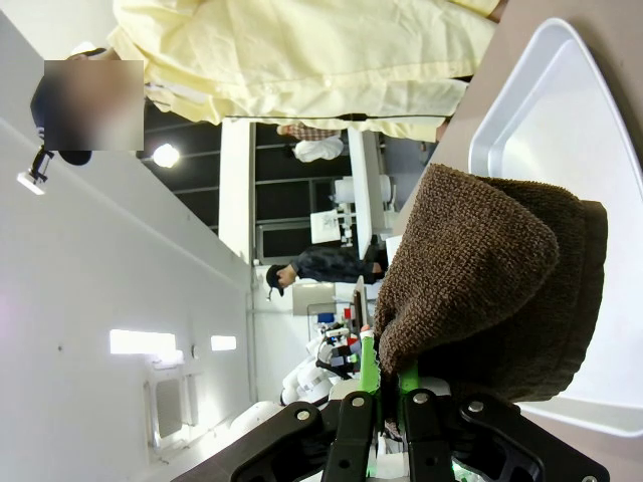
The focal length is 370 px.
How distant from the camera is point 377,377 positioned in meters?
0.113

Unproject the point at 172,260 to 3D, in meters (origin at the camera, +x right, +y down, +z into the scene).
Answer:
(-1.372, 0.080, 3.316)

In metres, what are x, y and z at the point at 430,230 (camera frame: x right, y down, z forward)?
(0.035, -0.007, 0.109)

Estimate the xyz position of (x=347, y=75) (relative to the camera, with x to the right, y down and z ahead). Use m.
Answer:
(0.050, -0.288, 0.551)

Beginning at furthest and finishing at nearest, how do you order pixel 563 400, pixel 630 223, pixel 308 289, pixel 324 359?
pixel 308 289
pixel 324 359
pixel 563 400
pixel 630 223

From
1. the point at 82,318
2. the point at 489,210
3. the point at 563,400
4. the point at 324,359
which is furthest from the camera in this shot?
the point at 82,318

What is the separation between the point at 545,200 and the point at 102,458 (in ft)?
8.337

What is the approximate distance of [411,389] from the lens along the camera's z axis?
0.343 ft

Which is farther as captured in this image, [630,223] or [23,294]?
[23,294]

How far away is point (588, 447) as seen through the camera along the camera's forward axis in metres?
0.241

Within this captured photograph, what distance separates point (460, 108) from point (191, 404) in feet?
11.566

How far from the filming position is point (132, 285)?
2.542m

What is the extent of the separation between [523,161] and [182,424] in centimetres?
342.1

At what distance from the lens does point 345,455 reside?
3.10 inches

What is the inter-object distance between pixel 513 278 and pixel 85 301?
2.396 metres

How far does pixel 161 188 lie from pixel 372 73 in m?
3.076

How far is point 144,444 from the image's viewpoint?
228.1 cm

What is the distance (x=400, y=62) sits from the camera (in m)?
0.533

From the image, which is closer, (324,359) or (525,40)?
(525,40)

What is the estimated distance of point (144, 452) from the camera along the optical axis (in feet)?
7.357

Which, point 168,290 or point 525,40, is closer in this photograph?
point 525,40

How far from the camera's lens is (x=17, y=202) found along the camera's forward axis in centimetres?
139.7

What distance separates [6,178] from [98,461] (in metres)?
1.706
